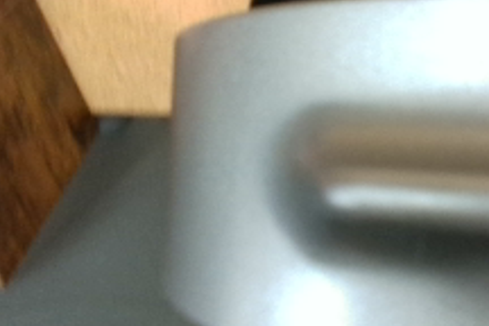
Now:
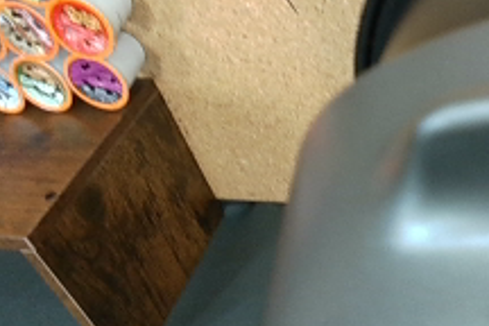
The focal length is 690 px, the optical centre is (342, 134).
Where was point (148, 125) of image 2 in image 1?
[17, 22]
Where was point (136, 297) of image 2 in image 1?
[6, 202]
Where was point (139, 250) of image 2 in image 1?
[8, 152]
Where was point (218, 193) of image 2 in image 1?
[93, 103]
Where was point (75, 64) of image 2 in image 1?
out of view
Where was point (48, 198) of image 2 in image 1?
out of view
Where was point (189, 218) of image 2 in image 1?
[62, 127]
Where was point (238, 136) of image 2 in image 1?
[116, 39]
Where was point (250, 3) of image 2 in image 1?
out of view
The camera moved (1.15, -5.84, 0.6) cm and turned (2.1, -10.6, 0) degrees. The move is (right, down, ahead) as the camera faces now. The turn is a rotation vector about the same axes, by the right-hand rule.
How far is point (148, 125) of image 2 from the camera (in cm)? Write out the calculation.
Match in image 1: (17, 22)
Lens distortion: small
Without the rotation = (17, 22) rotated by (-2.1, 10.6, 0) degrees = (163, 54)
Disparity in y = 54 - 125 = -71 px
Pixels from centre = 54 - 134 = -80 px
Depth = (focal length · move down - pixels from centre · move ahead) / disparity = (690 · (-5.84) - (-80) · 0.6) / (-71) = (-4029.6 - (-48)) / (-71) = -3981.6 / (-71) = 56.1 cm
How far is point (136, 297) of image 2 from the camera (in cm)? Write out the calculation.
Match in image 1: (6, 202)
Lens distortion: small
Without the rotation = (6, 202) rotated by (-2.1, 10.6, 0) degrees = (151, 222)
Disparity in y = 222 - 297 = -75 px
Pixels from centre = 222 - 134 = 88 px
Depth = (focal length · move down - pixels from centre · move ahead) / disparity = (690 · (-5.84) - 88 · 0.6) / (-75) = (-4029.6 - 52.8) / (-75) = -4082.4 / (-75) = 54.4 cm
